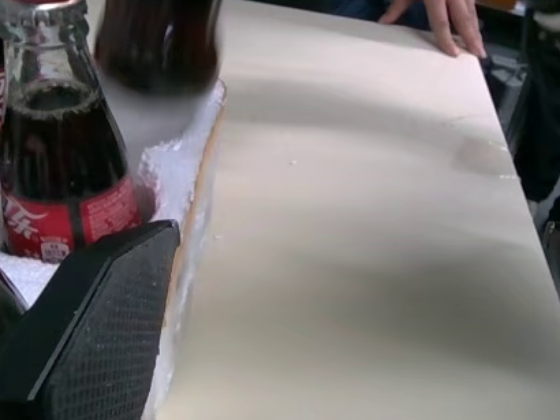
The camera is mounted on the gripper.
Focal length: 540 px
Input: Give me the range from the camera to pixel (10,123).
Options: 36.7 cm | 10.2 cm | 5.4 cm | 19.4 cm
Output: 19.4 cm
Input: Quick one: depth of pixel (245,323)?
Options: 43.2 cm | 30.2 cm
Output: 30.2 cm
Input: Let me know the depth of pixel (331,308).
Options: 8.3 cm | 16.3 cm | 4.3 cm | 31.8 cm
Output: 31.8 cm
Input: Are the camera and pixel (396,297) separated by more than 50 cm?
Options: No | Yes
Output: No
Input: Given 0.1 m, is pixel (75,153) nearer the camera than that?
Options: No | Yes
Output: No
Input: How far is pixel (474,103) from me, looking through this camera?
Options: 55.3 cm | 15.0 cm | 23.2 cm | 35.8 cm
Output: 55.3 cm
